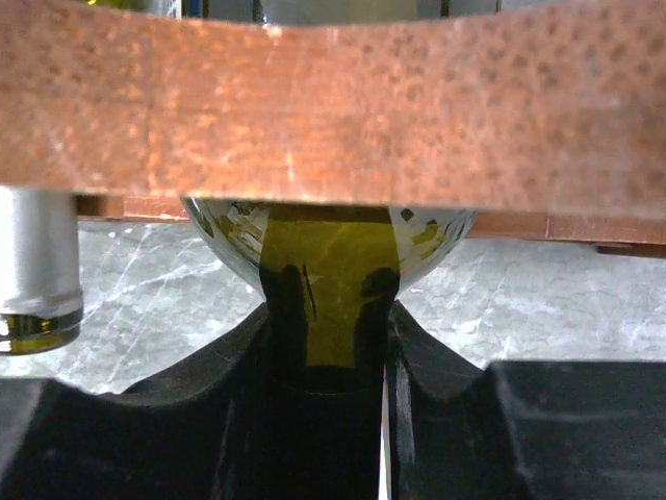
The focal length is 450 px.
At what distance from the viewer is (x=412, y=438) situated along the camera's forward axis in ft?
0.219

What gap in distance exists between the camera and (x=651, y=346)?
0.268 metres

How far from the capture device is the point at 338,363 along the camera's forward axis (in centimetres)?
11.4

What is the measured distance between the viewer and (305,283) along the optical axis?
0.355 feet

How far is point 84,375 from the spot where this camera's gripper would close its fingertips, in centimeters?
22.4

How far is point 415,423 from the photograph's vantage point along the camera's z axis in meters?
0.063

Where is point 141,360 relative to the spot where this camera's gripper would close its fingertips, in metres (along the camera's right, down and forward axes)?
(-0.122, 0.052, 0.141)

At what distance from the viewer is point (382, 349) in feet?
0.397

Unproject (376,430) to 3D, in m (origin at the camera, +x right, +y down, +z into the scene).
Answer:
(0.012, 0.048, 0.119)

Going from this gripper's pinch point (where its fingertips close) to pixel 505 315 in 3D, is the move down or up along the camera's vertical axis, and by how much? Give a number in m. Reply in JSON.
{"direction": "down", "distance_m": 0.022}

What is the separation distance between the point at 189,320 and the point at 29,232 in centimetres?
16.0

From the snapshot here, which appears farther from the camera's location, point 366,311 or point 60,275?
point 60,275

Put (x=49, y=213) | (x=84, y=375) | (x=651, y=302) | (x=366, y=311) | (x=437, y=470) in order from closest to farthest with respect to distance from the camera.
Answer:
(x=437, y=470)
(x=366, y=311)
(x=49, y=213)
(x=651, y=302)
(x=84, y=375)

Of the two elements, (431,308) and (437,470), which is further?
(431,308)

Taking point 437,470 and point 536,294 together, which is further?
point 536,294

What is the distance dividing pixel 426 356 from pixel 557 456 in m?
0.060

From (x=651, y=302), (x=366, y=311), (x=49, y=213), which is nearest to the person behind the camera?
(x=366, y=311)

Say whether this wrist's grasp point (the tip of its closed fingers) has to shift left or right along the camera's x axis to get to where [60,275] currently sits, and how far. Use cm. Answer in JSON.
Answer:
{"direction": "left", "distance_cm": 8.3}

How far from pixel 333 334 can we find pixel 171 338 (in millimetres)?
207

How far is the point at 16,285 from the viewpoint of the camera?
13.5cm

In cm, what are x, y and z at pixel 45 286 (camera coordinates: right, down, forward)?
(-8.5, 1.1, 13.7)

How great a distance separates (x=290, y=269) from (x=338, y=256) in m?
0.012

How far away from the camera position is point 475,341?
0.275m

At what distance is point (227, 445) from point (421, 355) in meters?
0.040

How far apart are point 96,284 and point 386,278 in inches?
9.60

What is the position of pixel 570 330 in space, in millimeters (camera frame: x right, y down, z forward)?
(147, 50, 271)

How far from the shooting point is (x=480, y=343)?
0.275m
